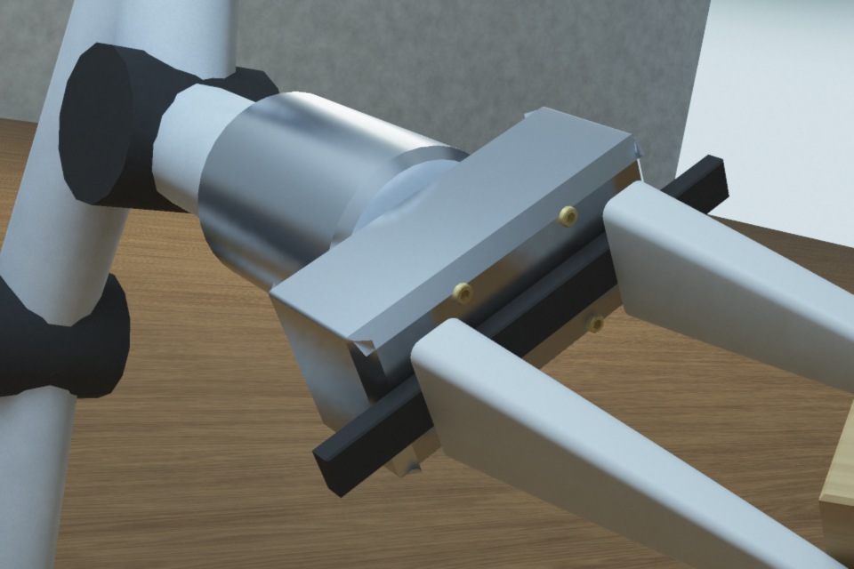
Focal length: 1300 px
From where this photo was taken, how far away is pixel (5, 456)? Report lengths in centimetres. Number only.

50.7

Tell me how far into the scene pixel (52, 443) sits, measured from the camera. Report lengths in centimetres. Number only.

51.5

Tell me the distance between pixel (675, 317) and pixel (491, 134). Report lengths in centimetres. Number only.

505.8

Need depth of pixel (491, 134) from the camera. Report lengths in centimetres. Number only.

532.1

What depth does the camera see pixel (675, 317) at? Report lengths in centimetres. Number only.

30.6

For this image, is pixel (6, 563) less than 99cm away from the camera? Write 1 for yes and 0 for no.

1

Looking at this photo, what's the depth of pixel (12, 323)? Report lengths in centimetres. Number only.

48.8

